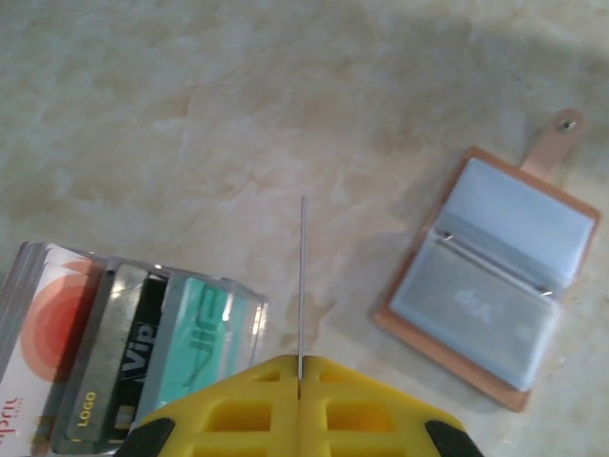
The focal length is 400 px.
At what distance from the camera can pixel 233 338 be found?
0.24m

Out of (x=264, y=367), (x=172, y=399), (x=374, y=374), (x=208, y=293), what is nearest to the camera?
(x=264, y=367)

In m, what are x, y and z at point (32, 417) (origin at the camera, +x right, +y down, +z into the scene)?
(-0.125, 0.087, 0.180)

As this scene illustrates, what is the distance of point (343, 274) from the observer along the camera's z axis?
0.903ft

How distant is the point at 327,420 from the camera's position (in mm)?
66

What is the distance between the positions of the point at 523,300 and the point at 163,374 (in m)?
0.22

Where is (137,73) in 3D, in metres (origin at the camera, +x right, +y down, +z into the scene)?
(-0.139, -0.129, 0.332)

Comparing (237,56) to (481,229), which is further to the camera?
(237,56)

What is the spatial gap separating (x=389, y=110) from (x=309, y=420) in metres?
0.30

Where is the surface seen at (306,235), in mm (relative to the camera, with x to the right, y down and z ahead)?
(1, 5, 284)

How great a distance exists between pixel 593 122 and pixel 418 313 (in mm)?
224

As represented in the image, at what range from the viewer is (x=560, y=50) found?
0.35m

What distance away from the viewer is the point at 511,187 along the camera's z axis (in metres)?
0.29

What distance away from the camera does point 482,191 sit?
29.3 centimetres

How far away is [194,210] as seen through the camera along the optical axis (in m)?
0.29

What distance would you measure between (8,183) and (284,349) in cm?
23.7

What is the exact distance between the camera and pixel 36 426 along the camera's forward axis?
0.596 ft

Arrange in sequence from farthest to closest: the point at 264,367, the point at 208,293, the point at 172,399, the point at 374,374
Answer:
the point at 374,374, the point at 208,293, the point at 172,399, the point at 264,367

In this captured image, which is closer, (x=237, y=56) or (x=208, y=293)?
(x=208, y=293)

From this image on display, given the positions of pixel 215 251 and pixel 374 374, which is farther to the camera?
pixel 215 251

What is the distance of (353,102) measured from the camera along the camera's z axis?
32.7 cm

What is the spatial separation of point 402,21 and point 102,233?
0.31m

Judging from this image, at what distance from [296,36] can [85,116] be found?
188 millimetres
